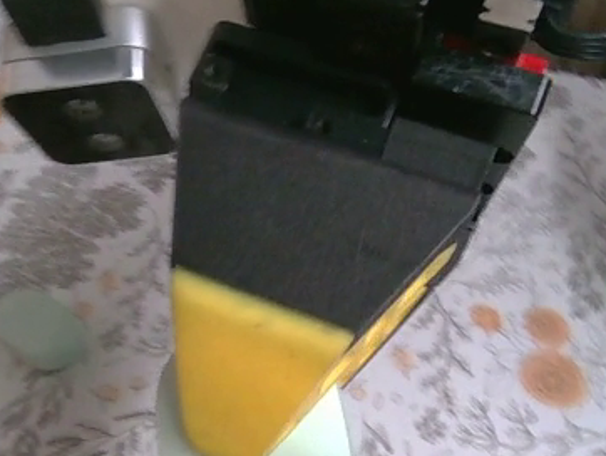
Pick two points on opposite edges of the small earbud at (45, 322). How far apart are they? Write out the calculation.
Real size: about 4.4 cm
Opposite edges: (15, 353), (64, 305)
Size in pixels = sqrt((64 - 15)^2 + (353 - 305)^2) = 69 px
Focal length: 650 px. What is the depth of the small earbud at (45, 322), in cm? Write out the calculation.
Depth = focal length * real size / size in pixels = 650 * 4.4 / 69 = 41.4 cm
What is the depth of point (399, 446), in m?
0.371
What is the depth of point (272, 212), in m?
0.118
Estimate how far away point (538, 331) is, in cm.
41.9
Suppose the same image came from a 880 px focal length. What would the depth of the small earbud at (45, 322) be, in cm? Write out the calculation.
Depth = focal length * real size / size in pixels = 880 * 4.4 / 69 = 56.1 cm
